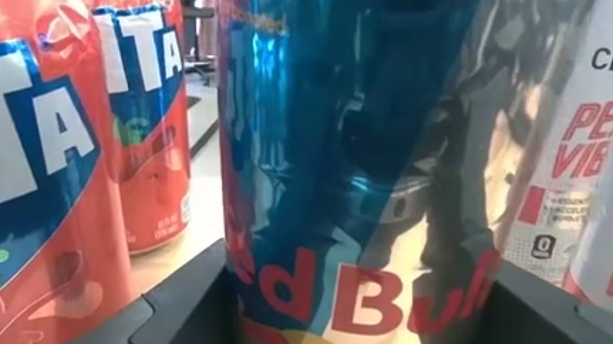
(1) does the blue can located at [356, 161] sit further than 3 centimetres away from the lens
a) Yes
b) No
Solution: a) Yes
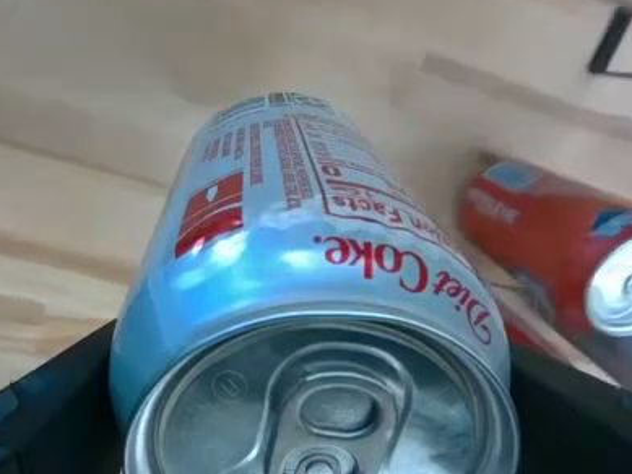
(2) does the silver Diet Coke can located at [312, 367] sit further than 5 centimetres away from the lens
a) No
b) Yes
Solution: b) Yes
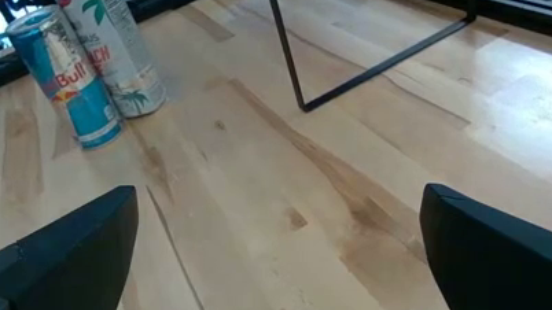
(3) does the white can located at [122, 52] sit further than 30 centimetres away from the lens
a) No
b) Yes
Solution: b) Yes
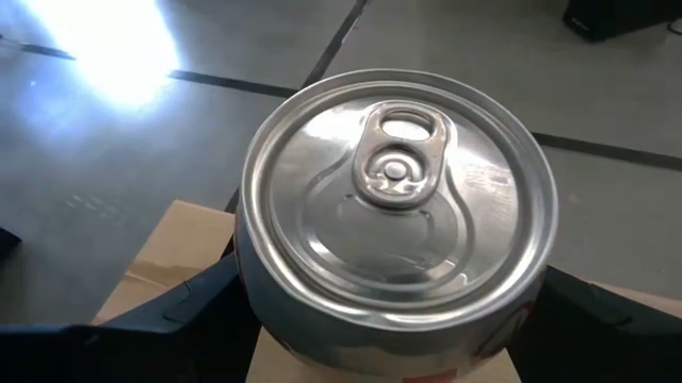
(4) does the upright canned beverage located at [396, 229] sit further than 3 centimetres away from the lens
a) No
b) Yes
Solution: b) Yes
